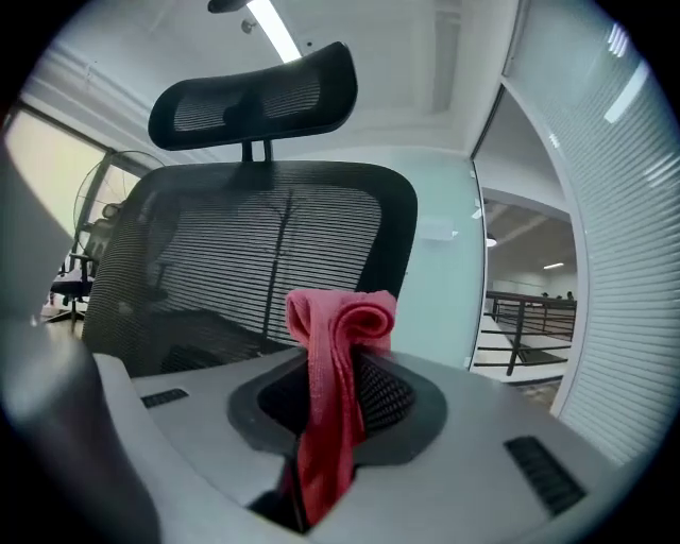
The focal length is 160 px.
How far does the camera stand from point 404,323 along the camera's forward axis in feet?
4.000

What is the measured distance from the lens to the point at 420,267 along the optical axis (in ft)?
4.082

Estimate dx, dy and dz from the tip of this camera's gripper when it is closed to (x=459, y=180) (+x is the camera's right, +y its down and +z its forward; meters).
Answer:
(1.153, -0.911, 1.128)

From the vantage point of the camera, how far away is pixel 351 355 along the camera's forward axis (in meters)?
0.091

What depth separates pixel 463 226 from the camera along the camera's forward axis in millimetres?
1174

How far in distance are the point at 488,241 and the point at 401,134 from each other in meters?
1.586

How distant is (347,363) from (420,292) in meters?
1.305

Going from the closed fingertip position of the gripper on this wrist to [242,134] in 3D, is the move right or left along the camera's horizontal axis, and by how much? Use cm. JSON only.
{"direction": "left", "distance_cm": 13.5}

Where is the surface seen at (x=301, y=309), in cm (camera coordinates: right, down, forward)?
(-2.5, 2.5, 9.4)

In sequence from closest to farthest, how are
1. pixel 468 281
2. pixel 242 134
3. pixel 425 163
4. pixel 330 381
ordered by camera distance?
pixel 330 381, pixel 242 134, pixel 468 281, pixel 425 163

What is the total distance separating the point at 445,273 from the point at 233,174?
1426 mm

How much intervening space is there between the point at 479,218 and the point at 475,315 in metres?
0.846

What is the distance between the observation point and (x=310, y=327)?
87 millimetres

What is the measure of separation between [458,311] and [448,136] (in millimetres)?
1963

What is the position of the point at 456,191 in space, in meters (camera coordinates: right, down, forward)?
(1.075, -0.717, 1.231)

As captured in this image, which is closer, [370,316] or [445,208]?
[370,316]

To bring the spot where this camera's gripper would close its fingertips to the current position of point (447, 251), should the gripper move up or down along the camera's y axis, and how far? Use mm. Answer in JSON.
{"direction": "up", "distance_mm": 193}

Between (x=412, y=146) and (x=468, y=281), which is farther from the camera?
(x=412, y=146)

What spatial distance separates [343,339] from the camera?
0.088 m

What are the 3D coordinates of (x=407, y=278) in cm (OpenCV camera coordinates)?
(54.0, 9.0, 126.1)

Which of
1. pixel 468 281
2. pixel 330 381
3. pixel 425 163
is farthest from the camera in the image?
pixel 425 163

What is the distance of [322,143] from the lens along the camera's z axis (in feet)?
6.101

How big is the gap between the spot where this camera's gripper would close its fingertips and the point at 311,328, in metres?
0.029

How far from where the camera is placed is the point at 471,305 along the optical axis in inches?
42.61

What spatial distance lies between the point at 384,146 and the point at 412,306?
178.3 cm

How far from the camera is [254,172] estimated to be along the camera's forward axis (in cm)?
20.0

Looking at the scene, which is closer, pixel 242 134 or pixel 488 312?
pixel 242 134
